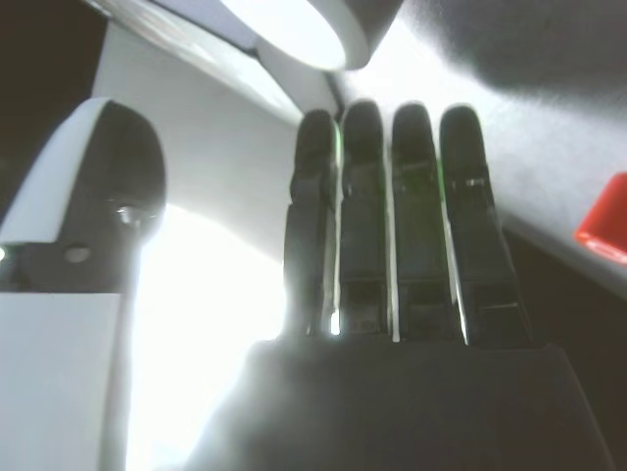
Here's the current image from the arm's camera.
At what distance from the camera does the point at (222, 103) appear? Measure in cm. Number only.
44.1
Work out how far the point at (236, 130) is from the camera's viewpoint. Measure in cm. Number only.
44.4
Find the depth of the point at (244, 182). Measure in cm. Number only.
45.2
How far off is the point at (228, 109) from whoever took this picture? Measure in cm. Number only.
44.2
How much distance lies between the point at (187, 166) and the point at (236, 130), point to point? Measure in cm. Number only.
8.9
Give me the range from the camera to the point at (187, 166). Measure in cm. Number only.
44.4
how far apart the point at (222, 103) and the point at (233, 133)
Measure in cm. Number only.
4.7
